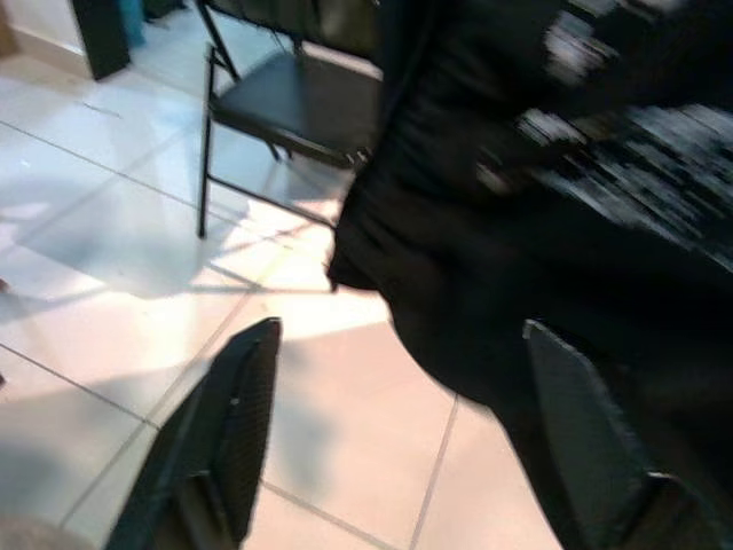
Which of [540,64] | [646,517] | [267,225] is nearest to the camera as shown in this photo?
[646,517]

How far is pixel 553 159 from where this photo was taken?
14.4cm

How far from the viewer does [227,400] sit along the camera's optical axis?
3.17 inches

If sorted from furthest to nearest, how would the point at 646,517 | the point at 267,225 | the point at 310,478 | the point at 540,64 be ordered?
1. the point at 267,225
2. the point at 310,478
3. the point at 540,64
4. the point at 646,517

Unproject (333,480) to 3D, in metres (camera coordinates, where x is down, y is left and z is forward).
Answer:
(0.365, 0.056, 0.787)

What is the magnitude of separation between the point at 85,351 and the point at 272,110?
571 millimetres

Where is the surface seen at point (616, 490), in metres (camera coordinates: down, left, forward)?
(0.035, -0.039, 0.071)

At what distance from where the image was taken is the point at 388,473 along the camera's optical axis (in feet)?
2.632

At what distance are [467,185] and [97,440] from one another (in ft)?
2.819

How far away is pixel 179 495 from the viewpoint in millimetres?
66

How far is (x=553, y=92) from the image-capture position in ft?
0.454

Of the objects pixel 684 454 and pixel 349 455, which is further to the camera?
pixel 349 455

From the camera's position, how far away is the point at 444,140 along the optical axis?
15.9cm

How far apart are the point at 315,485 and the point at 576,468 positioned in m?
0.781

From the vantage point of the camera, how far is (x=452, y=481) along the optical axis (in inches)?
31.64

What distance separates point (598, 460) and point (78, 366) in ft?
3.173

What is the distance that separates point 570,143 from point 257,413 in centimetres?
11.7

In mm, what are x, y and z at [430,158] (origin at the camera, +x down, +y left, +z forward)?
(-38, -22, 164)

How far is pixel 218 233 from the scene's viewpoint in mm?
1106

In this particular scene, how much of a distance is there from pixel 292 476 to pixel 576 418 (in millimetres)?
788

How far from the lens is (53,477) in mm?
753

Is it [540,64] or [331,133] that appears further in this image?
[331,133]

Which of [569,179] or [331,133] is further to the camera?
[331,133]
